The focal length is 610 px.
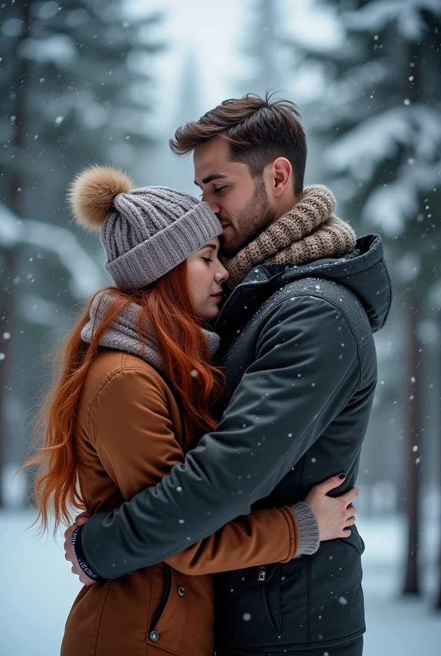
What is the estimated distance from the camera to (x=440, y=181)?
20.4 feet

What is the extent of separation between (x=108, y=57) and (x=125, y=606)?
7.15 m

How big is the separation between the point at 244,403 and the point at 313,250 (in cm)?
62

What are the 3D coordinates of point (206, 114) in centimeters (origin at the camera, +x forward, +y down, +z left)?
(232, -80, 5)

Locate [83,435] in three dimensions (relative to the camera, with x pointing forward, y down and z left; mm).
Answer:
(1727, 302, 385)

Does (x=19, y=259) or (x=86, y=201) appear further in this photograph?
(x=19, y=259)

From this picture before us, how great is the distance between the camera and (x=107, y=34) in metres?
7.44

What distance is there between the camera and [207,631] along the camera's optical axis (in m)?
1.72

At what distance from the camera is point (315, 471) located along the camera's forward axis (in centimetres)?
175

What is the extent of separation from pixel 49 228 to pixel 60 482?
603 centimetres

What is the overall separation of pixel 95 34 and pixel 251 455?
23.4 feet

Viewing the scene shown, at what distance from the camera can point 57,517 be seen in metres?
1.97

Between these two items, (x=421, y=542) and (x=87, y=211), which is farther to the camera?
(x=421, y=542)

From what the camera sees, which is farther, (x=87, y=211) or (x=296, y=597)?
(x=87, y=211)

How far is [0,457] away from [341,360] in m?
7.54

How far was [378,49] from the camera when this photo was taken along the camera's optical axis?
253 inches

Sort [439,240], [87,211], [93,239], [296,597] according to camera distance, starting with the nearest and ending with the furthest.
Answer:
[296,597] < [87,211] < [439,240] < [93,239]

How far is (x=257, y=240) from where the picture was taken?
2.05 metres

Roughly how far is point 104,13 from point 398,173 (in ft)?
13.2

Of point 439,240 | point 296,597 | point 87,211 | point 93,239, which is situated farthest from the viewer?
point 93,239

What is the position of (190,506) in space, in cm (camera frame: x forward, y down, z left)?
(148, 43, 7)

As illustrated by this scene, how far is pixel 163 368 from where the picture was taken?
1741mm

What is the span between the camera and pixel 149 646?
1604mm
